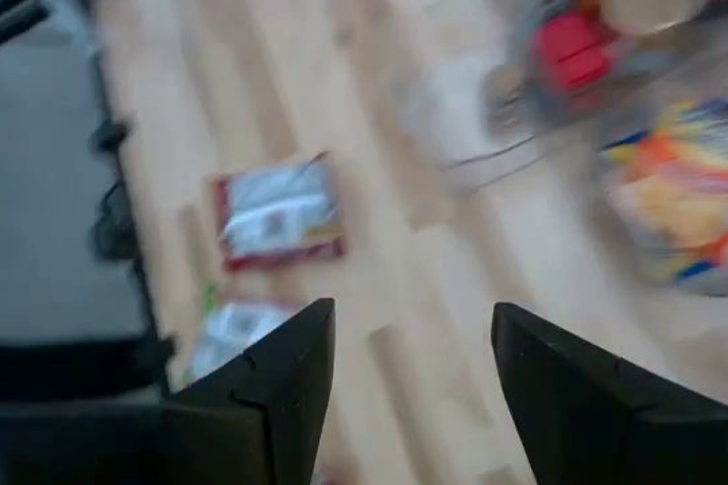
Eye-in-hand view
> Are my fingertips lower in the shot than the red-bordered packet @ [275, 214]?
yes
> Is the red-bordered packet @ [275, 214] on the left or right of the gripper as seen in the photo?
left
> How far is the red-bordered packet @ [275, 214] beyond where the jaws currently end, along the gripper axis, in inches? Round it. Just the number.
14
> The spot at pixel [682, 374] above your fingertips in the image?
no
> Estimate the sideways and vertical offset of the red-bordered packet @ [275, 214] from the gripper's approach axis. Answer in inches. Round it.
left 5, then down 3
